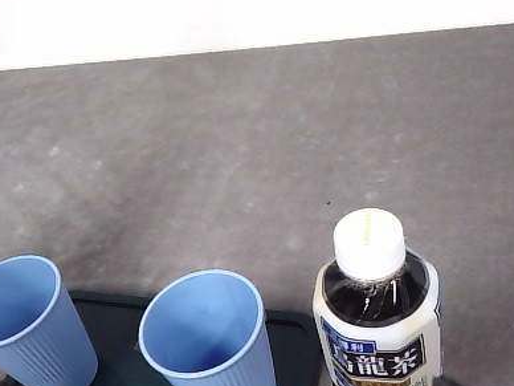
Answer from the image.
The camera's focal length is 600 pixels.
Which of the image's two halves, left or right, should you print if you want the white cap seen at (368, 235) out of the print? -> left
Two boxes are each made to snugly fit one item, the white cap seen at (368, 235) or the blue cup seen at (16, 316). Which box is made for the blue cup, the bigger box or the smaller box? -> the bigger box
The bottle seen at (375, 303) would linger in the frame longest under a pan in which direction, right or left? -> right
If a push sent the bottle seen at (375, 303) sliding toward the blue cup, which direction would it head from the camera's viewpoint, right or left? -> left
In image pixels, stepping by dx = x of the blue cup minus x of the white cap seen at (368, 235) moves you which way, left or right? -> left
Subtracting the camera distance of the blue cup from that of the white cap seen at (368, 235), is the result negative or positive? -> negative
